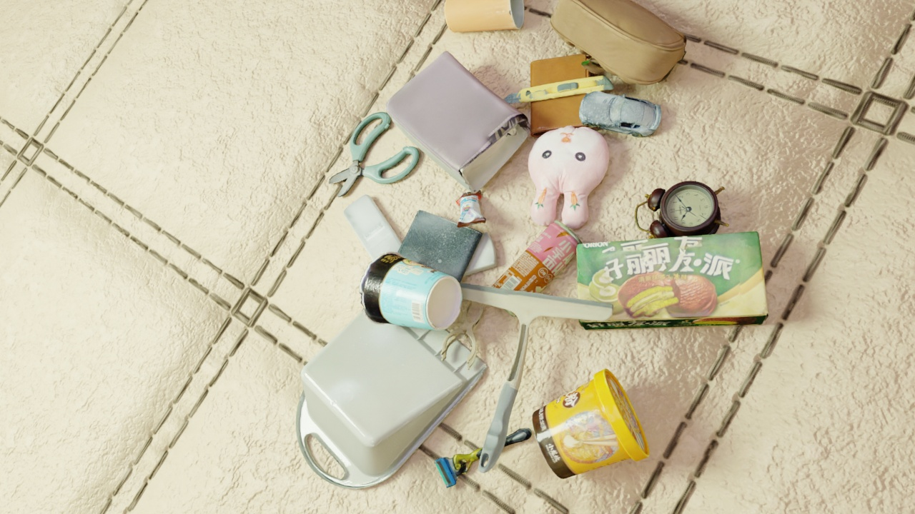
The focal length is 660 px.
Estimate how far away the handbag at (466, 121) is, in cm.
104.6
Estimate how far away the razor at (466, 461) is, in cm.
91.5
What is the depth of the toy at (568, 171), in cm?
98.9
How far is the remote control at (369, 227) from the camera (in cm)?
107.7
